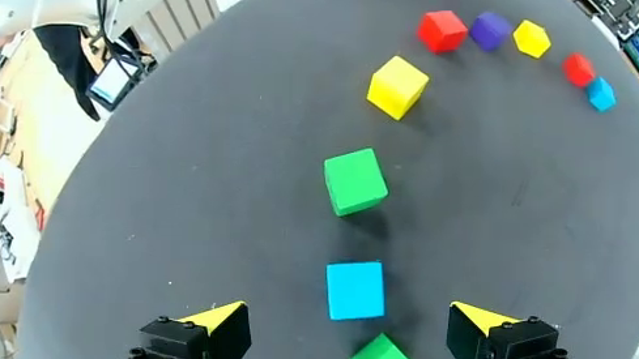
Question: Grasp planning: width of the blue cube seen at (x=354, y=283)?
Answer: about 30 millimetres

Question: The yellow cube seen at (x=397, y=82) and the blue cube seen at (x=354, y=283): which one is nearer to the camera?
Answer: the blue cube

Question: What is the distance between the camera and the red cube seen at (x=442, y=30)?
Answer: about 192 millimetres

